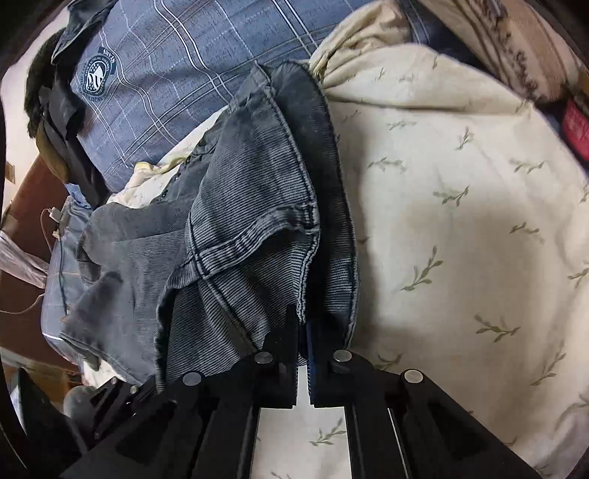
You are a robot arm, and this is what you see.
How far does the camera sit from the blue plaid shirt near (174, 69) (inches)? 10.8 in
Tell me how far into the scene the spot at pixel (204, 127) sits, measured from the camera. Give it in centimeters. 34.1 cm
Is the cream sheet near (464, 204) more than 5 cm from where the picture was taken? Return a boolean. true
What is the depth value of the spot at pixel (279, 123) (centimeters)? 10.1 cm
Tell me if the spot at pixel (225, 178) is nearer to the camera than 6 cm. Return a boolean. false
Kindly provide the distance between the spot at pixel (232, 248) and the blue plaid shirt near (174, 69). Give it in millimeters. 389 mm
